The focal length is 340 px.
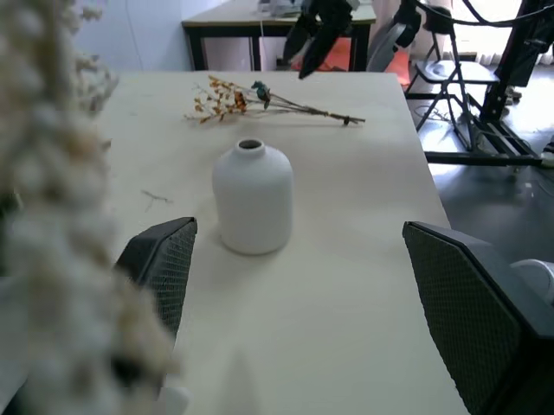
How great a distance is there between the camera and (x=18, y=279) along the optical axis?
73 millimetres

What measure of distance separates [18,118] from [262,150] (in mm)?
218

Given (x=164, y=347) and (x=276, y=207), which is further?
(x=276, y=207)

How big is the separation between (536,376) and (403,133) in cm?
51.4

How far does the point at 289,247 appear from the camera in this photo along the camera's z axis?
0.330 metres

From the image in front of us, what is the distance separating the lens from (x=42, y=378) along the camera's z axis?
0.201 ft

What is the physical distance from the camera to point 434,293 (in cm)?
8.6

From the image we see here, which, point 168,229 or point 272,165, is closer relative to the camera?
point 168,229

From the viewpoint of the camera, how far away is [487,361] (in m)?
0.065

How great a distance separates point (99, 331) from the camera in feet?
0.220

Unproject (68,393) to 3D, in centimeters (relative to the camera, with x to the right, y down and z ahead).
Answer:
(-3.8, 3.4, 6.1)

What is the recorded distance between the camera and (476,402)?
0.068 m

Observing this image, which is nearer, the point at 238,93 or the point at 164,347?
the point at 164,347

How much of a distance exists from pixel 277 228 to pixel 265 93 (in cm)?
33.7

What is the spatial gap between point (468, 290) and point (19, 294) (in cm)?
9.5

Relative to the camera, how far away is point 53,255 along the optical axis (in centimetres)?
7.3

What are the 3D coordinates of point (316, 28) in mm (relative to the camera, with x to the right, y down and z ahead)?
(52, -237, 447)

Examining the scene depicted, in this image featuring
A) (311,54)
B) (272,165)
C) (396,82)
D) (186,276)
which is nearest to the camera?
(186,276)

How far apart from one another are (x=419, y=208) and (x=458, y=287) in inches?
12.61

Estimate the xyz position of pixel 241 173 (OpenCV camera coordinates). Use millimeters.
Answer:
(-30, -29, 284)

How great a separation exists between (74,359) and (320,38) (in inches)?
17.57

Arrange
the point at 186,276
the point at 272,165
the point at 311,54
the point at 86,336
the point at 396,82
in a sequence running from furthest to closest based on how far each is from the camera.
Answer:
1. the point at 396,82
2. the point at 311,54
3. the point at 272,165
4. the point at 186,276
5. the point at 86,336

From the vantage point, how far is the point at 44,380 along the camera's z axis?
2.41 inches
